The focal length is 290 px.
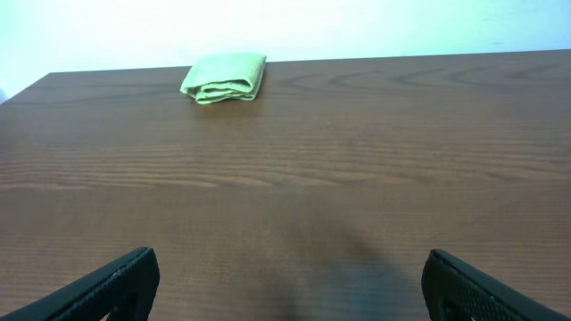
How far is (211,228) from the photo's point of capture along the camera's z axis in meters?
0.289

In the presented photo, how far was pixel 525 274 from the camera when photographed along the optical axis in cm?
23.4

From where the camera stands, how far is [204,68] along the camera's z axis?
48.8 centimetres

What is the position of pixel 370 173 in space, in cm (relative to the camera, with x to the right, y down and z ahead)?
(9.6, 1.4, 33.4)

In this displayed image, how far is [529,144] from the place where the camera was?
1.162 ft

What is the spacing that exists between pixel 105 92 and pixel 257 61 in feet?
0.963

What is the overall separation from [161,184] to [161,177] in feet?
0.036

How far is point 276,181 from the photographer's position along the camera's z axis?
33.3 cm

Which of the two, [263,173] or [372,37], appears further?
[372,37]

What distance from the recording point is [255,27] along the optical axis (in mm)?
573

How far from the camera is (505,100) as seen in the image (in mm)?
433

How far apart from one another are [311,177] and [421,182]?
12.1cm

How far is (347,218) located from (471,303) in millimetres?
218

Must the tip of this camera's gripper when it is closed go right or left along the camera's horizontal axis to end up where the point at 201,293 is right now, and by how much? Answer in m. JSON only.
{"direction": "left", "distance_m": 0.071}

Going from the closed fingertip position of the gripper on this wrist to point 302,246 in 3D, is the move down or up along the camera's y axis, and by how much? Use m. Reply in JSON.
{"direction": "down", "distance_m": 0.045}

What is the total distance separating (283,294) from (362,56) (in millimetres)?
515

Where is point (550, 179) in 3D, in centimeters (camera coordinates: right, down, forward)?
(28.3, 2.0, 30.8)

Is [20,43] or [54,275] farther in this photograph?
[20,43]

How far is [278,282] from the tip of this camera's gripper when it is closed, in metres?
0.163

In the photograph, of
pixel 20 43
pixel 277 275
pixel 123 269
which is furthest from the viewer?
pixel 20 43

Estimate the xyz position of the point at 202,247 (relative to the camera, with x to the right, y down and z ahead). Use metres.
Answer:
(-0.081, 0.082, 0.273)

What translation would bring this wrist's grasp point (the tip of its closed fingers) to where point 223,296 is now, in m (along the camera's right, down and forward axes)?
(-0.052, 0.077, 0.141)

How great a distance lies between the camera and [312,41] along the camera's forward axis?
0.586 metres

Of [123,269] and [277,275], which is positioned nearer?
[123,269]

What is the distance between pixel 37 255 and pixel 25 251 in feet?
0.055

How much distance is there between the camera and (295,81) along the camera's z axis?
520 millimetres

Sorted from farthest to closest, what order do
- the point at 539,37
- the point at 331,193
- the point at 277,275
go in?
the point at 539,37, the point at 331,193, the point at 277,275
